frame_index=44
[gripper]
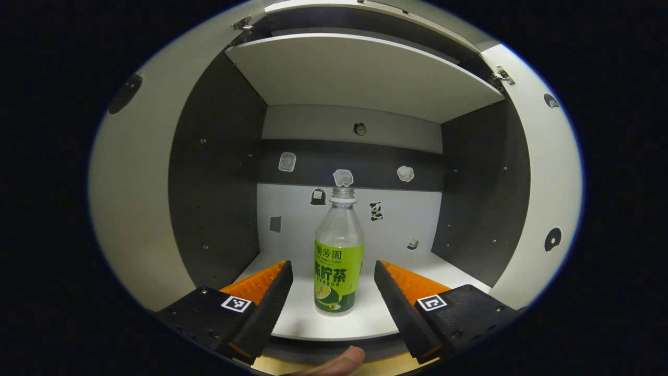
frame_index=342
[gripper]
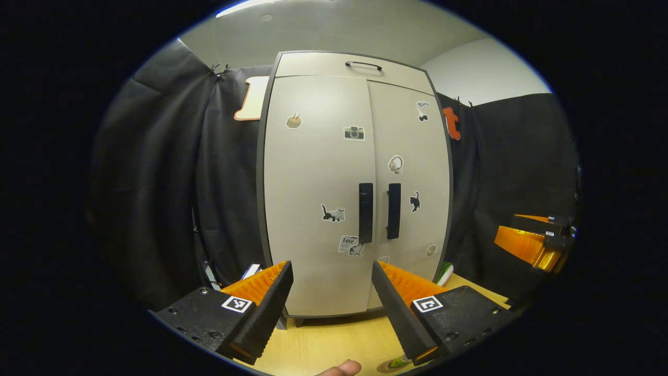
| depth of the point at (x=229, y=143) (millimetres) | 620 |
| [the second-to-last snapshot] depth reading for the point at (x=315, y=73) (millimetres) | 227 |
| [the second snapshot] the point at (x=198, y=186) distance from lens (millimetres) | 566 |
